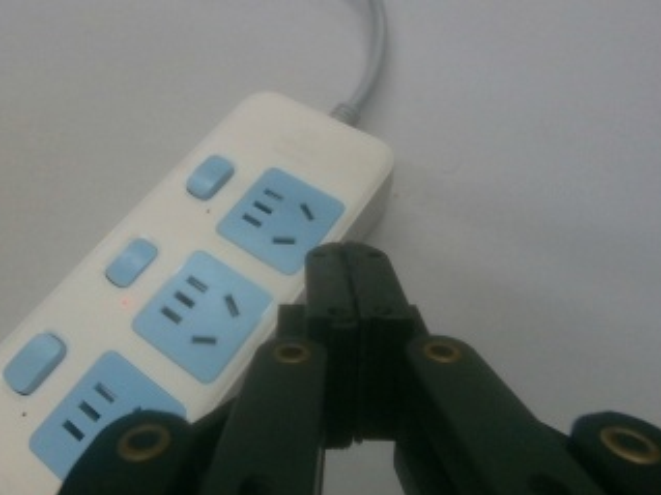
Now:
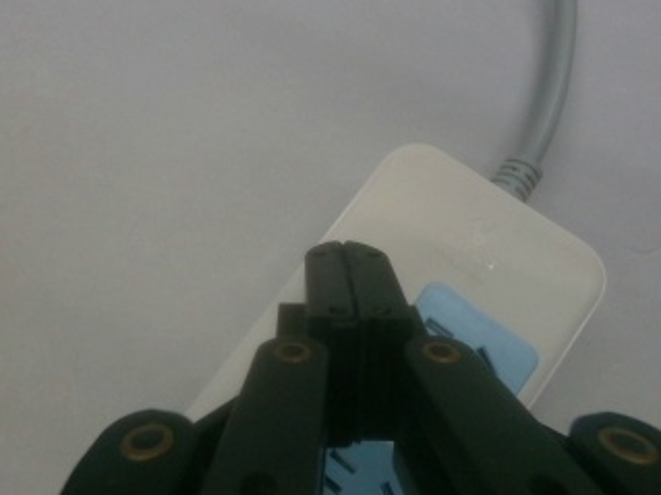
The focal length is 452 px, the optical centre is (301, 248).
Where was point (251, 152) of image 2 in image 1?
[160, 125]
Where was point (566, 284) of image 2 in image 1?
[366, 164]
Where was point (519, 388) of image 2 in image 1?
[330, 227]
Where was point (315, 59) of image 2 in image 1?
[212, 68]
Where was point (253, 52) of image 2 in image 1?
[167, 66]
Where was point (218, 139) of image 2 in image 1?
[136, 119]
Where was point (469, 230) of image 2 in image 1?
[299, 137]
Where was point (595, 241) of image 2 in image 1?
[412, 167]
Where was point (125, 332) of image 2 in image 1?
[46, 251]
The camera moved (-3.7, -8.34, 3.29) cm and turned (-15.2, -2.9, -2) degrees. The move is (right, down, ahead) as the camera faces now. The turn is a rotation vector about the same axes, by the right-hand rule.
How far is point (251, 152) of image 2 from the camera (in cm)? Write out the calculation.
Match in image 1: (160, 125)
Lens distortion: small
With the camera's turn undone = (160, 125) rotated by (15.2, 2.9, 2) degrees = (177, -20)
Shift in y = -20 - 152 = -172 px
Pixels from centre = -20 - 248 = -268 px
Depth = (focal length * move down - pixels from centre * move ahead) / shift = (452 * (-8.34) - (-268) * 3.29) / (-172) = (-3769.68 - (-881.72)) / (-172) = -2887.96 / (-172) = 16.8 cm
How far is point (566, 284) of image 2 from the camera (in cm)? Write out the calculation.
Match in image 1: (366, 164)
Lens distortion: small
With the camera's turn undone = (366, 164) rotated by (15.2, 2.9, 2) degrees = (402, 32)
Shift in y = 32 - 284 = -252 px
Pixels from centre = 32 - 248 = -216 px
Depth = (focal length * move down - pixels from centre * move ahead) / shift = (452 * (-8.34) - (-216) * 3.29) / (-252) = (-3769.68 - (-710.64)) / (-252) = -3059.04 / (-252) = 12.1 cm
